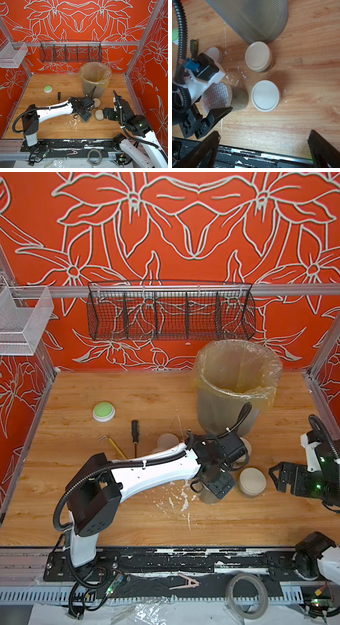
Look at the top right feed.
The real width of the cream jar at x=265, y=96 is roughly eighty millimetres.
